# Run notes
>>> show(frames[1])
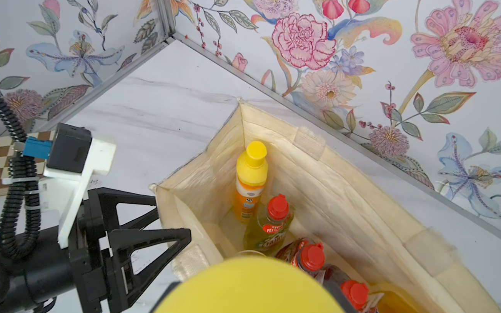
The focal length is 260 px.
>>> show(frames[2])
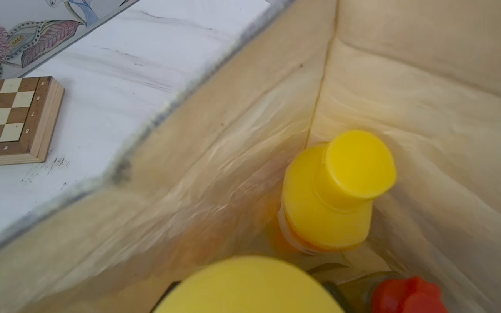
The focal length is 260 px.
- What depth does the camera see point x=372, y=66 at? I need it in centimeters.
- 8.7 cm
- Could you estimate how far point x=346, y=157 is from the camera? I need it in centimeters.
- 9.7 cm
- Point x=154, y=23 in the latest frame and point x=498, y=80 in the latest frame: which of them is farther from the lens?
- point x=154, y=23 in the latest frame
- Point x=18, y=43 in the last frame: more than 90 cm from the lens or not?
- no
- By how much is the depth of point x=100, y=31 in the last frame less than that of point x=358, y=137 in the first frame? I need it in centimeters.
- 21.9 cm
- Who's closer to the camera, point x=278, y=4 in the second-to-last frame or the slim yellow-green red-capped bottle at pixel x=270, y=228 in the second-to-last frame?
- the slim yellow-green red-capped bottle at pixel x=270, y=228 in the second-to-last frame
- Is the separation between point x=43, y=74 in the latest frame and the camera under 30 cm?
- no
